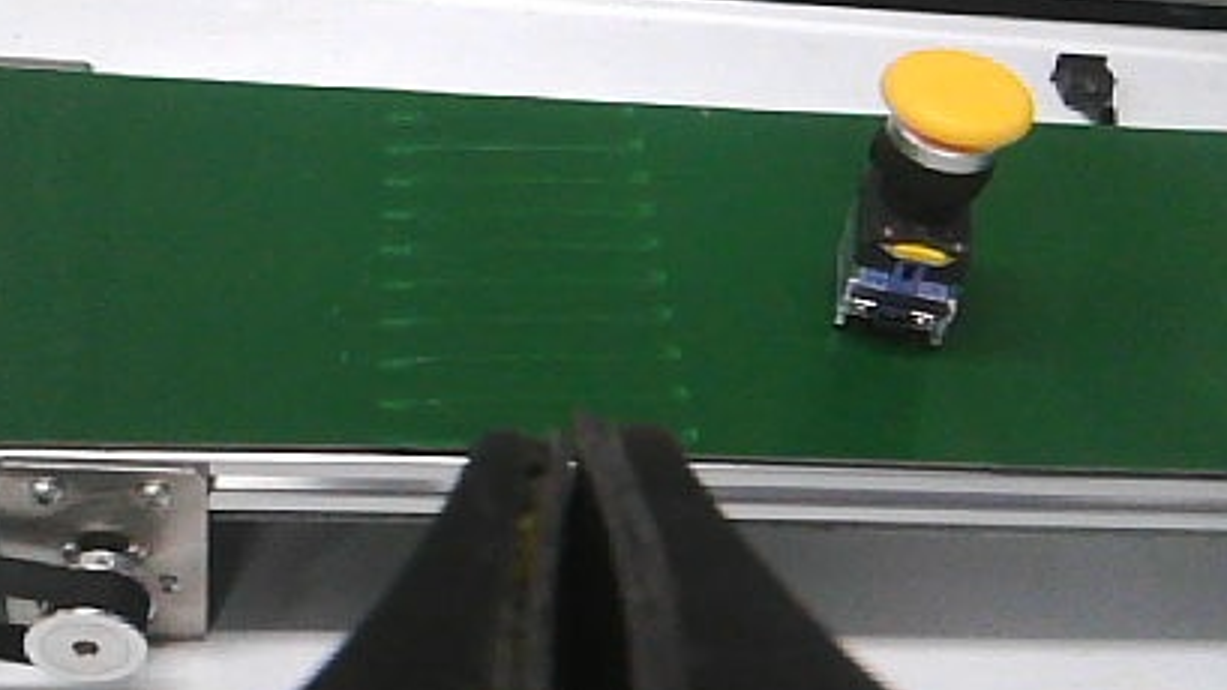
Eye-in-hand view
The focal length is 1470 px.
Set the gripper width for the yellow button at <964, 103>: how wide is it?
1.5in
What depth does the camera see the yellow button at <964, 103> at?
14.4in
